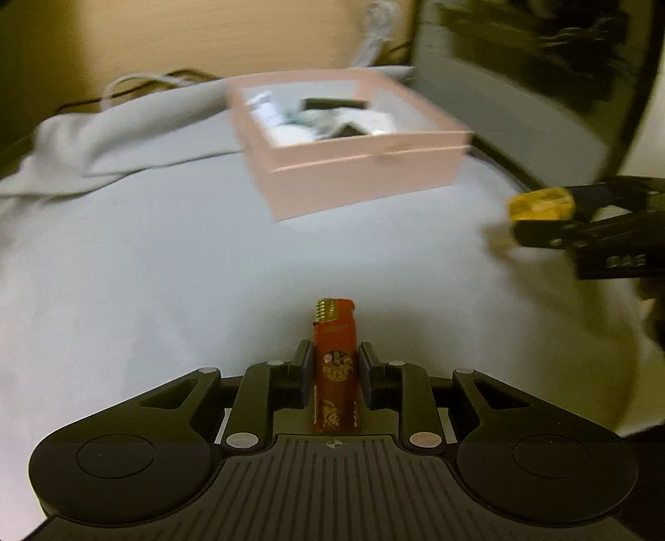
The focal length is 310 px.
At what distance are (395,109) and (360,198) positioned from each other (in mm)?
177

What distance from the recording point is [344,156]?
0.231 metres

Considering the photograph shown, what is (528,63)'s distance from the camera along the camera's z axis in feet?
0.813

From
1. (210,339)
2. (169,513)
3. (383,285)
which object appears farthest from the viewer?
(383,285)

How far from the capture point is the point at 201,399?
0.241ft

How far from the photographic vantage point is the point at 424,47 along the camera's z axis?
0.375 metres

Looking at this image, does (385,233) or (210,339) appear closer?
(210,339)

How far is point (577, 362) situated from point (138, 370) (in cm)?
30.2

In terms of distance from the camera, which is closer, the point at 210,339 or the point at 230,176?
the point at 210,339

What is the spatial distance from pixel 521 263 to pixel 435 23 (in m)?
0.412

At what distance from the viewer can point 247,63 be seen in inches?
15.07

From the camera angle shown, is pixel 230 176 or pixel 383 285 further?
pixel 230 176

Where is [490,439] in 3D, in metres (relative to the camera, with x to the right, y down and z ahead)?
(0.036, 0.037, 0.059)

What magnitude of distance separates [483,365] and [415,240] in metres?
0.116

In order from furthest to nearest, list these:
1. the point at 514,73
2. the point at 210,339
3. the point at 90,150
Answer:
the point at 514,73 > the point at 90,150 > the point at 210,339

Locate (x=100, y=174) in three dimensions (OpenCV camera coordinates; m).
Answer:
(-0.265, -0.117, 0.268)

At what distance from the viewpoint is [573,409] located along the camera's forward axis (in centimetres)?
15.3

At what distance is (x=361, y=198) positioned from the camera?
27.3cm

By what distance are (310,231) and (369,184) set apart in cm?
6.9

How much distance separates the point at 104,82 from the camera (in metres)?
0.288

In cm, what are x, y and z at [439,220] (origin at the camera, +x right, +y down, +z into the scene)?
(9.6, -5.1, 27.1)

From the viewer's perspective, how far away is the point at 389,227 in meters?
0.258

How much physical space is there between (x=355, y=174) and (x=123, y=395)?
0.766 feet
